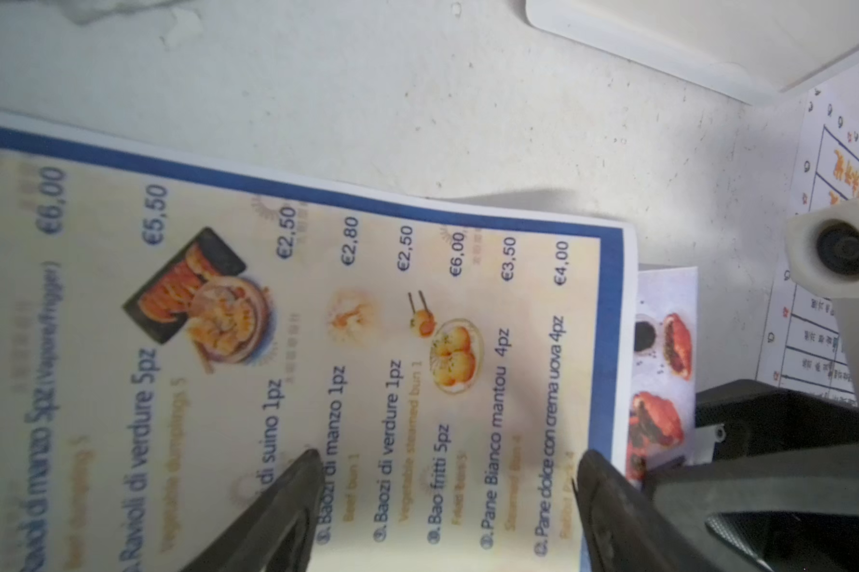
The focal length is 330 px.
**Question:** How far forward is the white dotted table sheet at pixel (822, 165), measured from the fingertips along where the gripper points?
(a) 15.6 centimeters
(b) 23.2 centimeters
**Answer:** (a)

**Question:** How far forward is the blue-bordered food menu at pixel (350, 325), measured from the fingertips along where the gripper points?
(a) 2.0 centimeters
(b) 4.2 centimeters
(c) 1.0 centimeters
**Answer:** (a)

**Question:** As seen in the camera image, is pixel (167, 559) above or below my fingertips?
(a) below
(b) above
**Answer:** (a)

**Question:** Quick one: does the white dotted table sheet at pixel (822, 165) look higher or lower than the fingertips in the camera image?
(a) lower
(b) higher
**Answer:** (b)

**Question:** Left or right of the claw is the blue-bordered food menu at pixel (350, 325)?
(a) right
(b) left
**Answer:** (b)

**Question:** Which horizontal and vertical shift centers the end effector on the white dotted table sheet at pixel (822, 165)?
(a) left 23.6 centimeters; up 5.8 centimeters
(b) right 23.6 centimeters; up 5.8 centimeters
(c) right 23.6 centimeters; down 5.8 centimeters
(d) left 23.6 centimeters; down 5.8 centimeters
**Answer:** (b)

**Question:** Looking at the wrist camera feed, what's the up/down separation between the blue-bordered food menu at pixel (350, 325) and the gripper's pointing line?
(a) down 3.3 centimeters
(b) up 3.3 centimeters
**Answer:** (b)

